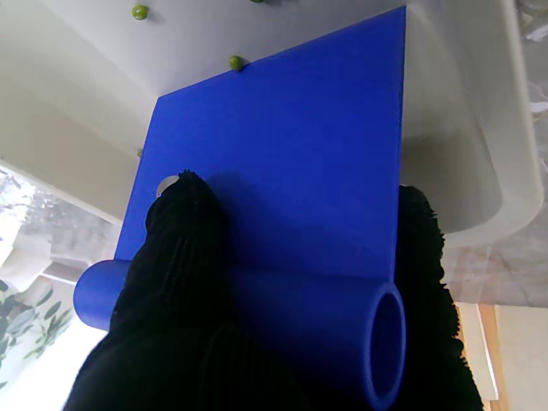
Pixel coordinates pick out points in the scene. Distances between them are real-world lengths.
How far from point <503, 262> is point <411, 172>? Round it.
14 cm
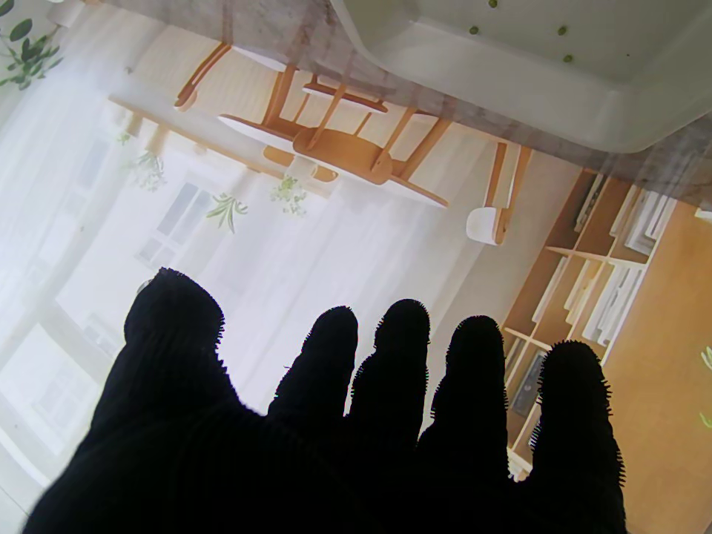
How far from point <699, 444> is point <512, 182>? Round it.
35 cm
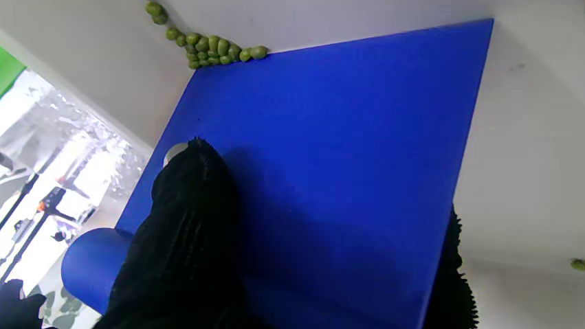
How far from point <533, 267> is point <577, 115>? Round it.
11 cm
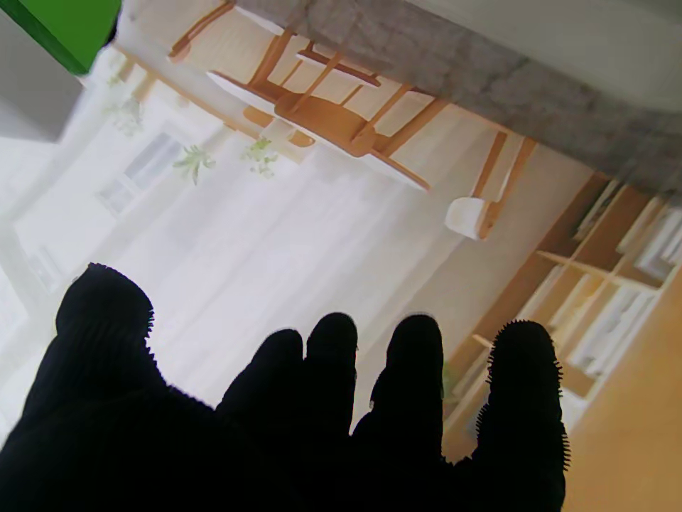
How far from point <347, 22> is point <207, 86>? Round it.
26 cm
